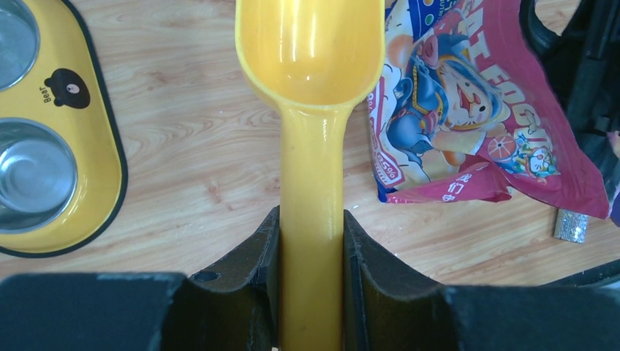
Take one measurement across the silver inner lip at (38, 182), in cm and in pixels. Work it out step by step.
Physical span ≈ 12.8 cm
Opposite edges: (38, 123), (38, 227)
Span in pixels = 227 - 123 = 104 px
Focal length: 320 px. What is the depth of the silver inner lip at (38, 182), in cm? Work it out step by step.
Distance from the camera = focal length × physical span / span in pixels = 320 × 12.8 / 104 = 39.4 cm
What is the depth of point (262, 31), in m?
0.133
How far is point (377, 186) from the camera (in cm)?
48.3
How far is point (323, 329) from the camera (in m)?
0.107
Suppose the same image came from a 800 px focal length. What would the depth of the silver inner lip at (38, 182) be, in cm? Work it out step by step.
Distance from the camera = focal length × physical span / span in pixels = 800 × 12.8 / 104 = 98.5 cm
